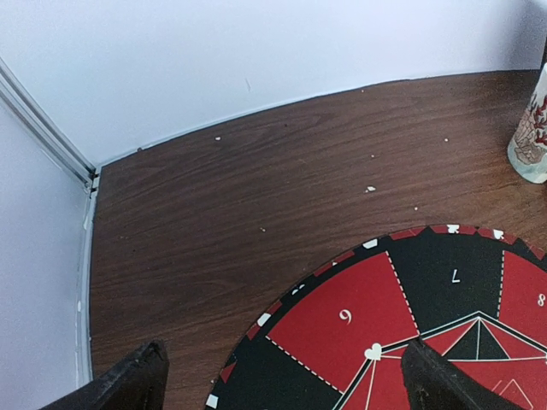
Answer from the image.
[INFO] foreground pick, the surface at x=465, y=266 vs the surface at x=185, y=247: the surface at x=465, y=266
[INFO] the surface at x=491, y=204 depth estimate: 27.7 centimetres
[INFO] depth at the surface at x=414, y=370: 8.2 centimetres
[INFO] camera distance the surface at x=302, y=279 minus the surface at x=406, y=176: -4.3 centimetres
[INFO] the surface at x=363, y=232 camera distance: 28.5 centimetres
